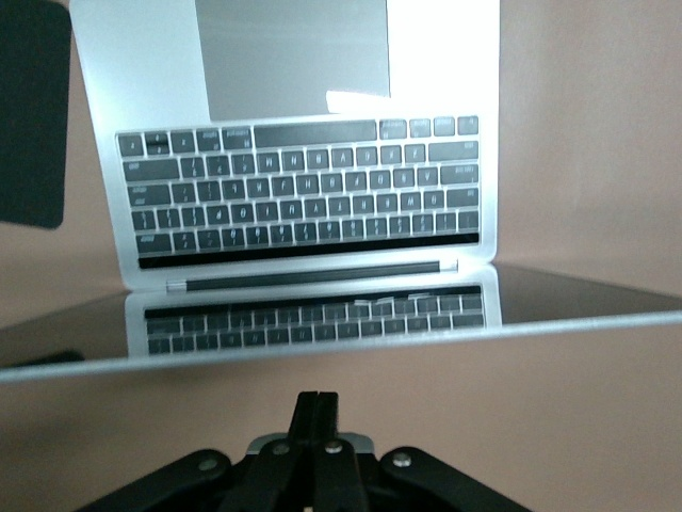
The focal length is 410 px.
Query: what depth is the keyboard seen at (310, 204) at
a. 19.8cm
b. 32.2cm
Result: b. 32.2cm
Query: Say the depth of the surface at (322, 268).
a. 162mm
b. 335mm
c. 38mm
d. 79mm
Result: b. 335mm
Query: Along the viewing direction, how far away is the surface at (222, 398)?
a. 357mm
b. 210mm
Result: a. 357mm
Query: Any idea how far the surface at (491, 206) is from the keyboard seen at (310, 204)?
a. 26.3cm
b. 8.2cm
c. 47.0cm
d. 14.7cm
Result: d. 14.7cm
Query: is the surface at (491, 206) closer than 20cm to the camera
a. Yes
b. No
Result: b. No
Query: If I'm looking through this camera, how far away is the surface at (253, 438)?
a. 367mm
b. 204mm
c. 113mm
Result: a. 367mm
